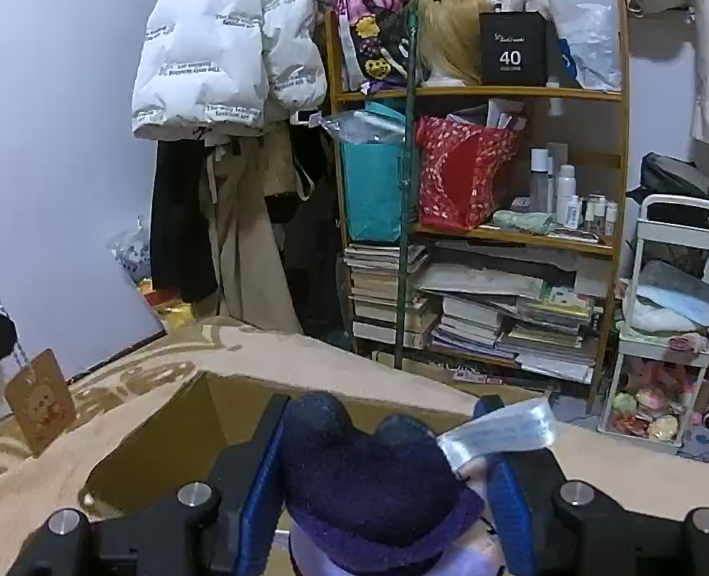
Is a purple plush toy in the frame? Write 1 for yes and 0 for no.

1

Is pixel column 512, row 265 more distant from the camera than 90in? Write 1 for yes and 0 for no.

0

